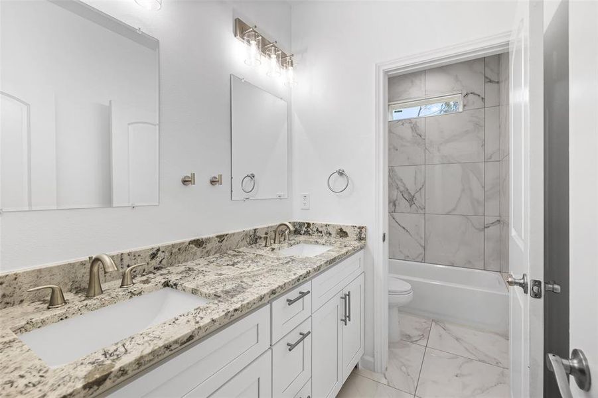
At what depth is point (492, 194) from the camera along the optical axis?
9.21 feet

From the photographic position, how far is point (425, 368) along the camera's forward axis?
1886 mm

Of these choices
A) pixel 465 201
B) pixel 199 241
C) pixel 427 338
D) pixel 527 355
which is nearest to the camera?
pixel 527 355

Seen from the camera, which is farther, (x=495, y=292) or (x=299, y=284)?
(x=495, y=292)

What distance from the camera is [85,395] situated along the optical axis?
0.52 metres

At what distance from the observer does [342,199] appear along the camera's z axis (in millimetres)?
2002

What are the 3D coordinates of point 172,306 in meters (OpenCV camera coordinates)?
(-0.48, 0.41, 1.04)

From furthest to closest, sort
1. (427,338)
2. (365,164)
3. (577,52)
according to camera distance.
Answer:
1. (427,338)
2. (365,164)
3. (577,52)

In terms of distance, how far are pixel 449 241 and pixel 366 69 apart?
2.11 meters

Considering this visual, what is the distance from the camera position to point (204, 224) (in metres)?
1.50

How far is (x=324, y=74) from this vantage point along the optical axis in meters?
2.06

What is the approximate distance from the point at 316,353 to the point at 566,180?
4.18 ft

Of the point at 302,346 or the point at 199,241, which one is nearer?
the point at 302,346

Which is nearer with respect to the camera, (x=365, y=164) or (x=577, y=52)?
(x=577, y=52)

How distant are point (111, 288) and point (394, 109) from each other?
3.24m

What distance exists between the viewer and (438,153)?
9.98 feet

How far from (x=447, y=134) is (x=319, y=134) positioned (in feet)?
5.70

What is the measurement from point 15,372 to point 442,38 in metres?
2.25

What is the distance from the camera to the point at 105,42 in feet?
3.57

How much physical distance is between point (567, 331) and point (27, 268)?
6.26ft

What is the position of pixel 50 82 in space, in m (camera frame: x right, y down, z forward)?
(-0.85, -0.40, 0.94)

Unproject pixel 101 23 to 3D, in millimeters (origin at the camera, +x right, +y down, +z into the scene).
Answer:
(-776, -689, 1077)

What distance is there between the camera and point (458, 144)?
2.94m
